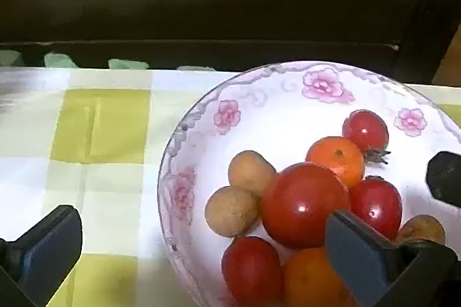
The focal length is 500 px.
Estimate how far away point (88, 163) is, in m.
0.276
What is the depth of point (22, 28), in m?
0.335
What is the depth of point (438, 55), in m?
0.392
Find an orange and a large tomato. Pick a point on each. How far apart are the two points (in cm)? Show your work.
Orange: pixel (313, 291), depth ≈ 20.2 cm
Large tomato: pixel (299, 201), depth ≈ 22.0 cm
Offset in the image plane ≈ 3.7 cm
Depth offset = 22.0 - 20.2 = 1.8 cm
Total distance = sqrt(offset in the image plane^2 + depth offset^2) = sqrt(3.7^2 + 1.8^2) = 4.1 cm
